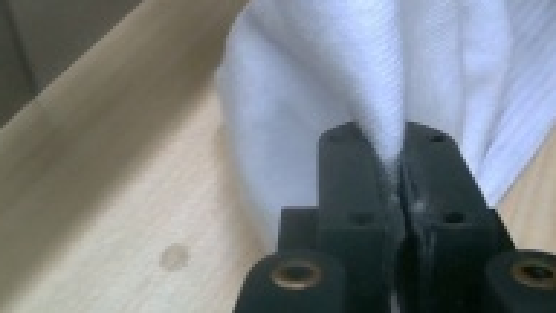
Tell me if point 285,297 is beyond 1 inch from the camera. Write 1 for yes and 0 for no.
1
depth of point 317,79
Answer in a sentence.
I'd estimate 4.4 inches.
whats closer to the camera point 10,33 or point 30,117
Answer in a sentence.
The closer one is point 10,33.
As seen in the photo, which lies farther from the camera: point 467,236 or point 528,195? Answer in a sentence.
Point 528,195 is deeper.
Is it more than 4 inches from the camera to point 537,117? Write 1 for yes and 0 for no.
1
